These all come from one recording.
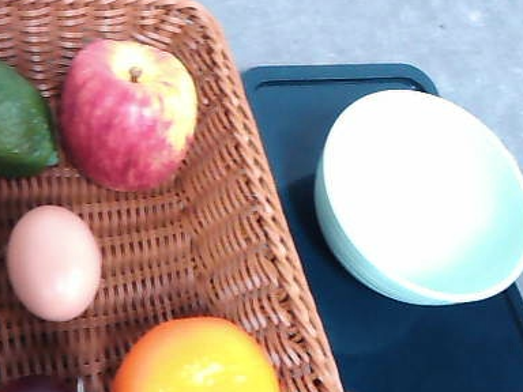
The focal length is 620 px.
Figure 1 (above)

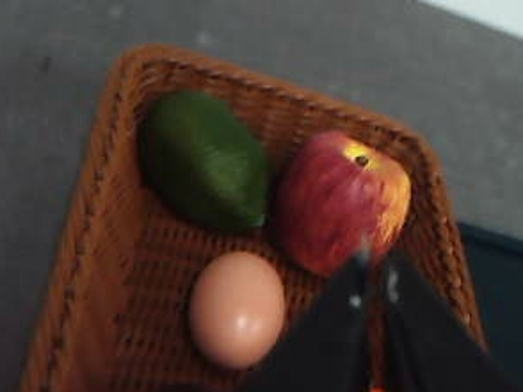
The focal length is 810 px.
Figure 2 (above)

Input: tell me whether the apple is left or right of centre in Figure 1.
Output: Left
